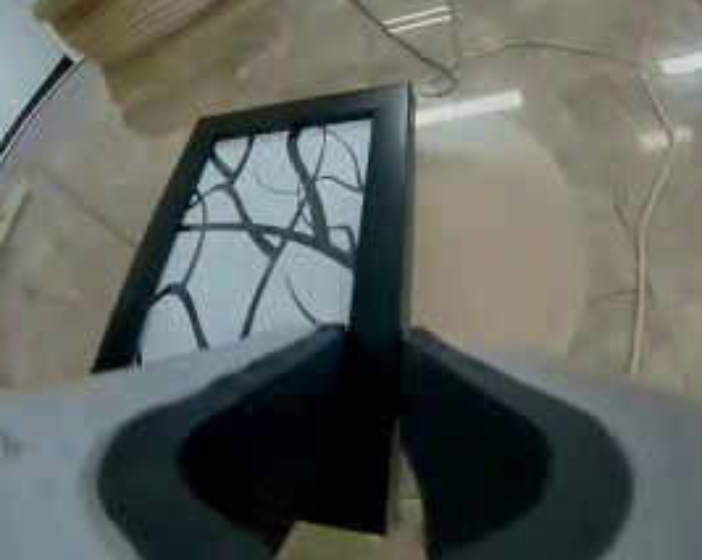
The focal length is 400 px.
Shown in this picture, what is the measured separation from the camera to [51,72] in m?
1.41

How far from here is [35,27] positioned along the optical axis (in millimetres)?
1274

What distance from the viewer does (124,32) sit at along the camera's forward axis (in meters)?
0.28

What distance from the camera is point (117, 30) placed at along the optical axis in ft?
0.91

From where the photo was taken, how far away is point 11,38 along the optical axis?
3.896 ft
